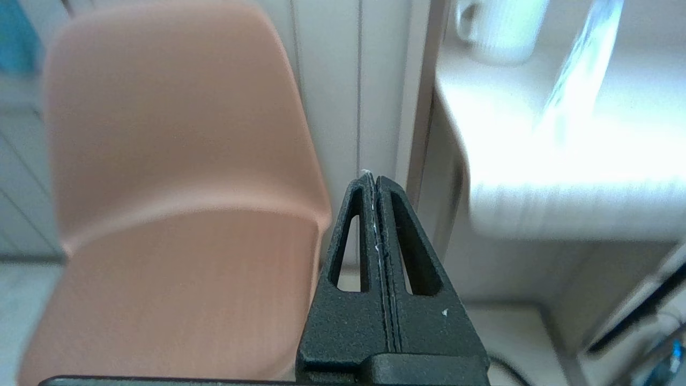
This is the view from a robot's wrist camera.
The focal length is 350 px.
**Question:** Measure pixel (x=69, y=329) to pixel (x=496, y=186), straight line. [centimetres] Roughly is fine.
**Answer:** As the crow flies, pixel (x=69, y=329) to pixel (x=496, y=186) is 65 cm.

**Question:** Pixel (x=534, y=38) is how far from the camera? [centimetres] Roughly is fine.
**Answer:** The image puts pixel (x=534, y=38) at a depth of 48 cm.

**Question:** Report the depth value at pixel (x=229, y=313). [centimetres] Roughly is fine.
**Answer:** Measured from the camera, pixel (x=229, y=313) is 55 cm away.

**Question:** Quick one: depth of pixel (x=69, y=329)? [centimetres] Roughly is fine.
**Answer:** Relative to the camera, pixel (x=69, y=329) sits at a depth of 54 cm.

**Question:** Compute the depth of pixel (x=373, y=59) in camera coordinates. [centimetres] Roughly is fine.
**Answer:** From where the picture was taken, pixel (x=373, y=59) is about 73 cm away.

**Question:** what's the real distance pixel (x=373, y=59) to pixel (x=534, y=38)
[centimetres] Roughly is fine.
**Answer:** Taking depth into account, pixel (x=373, y=59) and pixel (x=534, y=38) are 33 cm apart.

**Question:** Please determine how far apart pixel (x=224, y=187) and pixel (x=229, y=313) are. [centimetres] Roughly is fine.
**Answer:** Between pixel (x=224, y=187) and pixel (x=229, y=313), the distance is 30 cm.

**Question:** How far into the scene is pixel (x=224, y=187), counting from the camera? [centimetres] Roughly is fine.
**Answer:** The z-distance from the camera to pixel (x=224, y=187) is 75 cm.

